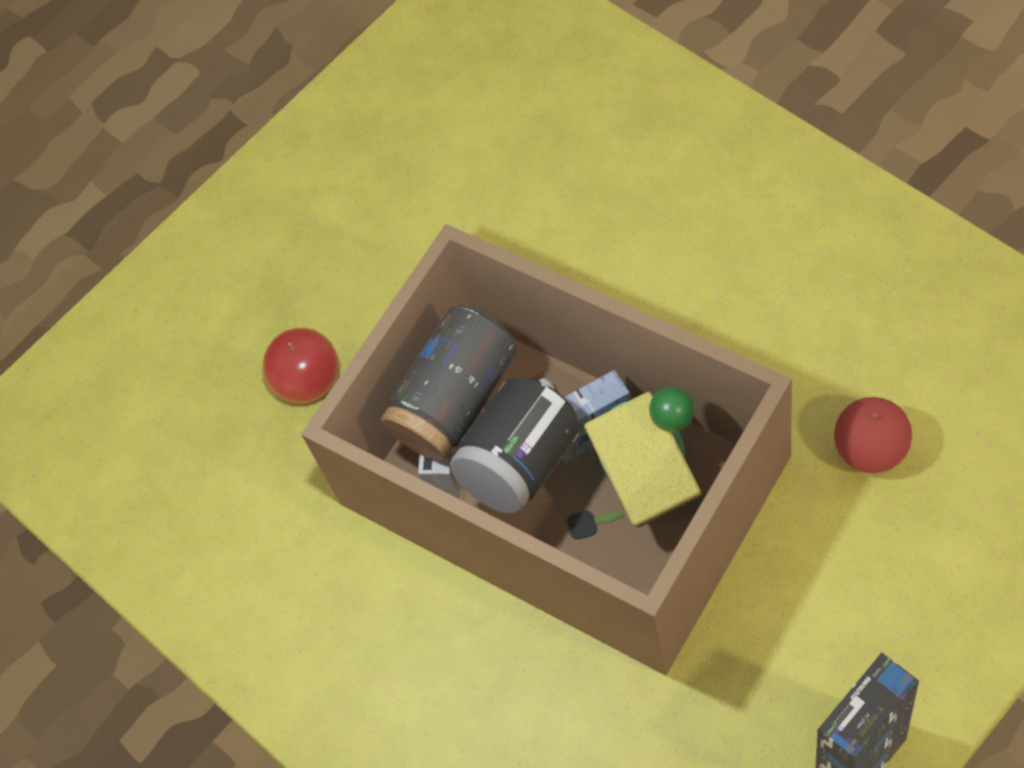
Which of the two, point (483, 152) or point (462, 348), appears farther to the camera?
point (483, 152)

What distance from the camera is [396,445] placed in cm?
182.6

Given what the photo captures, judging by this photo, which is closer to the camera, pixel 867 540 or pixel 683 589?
pixel 683 589

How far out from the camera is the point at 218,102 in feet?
9.936

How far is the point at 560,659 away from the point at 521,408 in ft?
0.825

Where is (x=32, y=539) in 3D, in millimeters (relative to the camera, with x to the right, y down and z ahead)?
(-733, 238, 2693)

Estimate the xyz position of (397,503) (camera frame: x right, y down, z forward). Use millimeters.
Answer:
(-109, 114, 1678)

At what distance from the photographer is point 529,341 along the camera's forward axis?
6.056ft

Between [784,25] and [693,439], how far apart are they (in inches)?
53.33

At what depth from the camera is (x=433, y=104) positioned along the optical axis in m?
2.022

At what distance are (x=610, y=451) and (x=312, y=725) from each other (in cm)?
39.2

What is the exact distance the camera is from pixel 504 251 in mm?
1718

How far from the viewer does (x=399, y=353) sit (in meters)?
1.742

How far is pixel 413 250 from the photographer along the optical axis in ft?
6.350

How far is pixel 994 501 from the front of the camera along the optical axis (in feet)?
5.615

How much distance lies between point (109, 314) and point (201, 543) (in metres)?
0.308

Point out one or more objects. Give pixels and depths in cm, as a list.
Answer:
- box (869, 719): 145.1 cm
- ball (671, 409): 163.6 cm

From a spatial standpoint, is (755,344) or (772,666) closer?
(772,666)
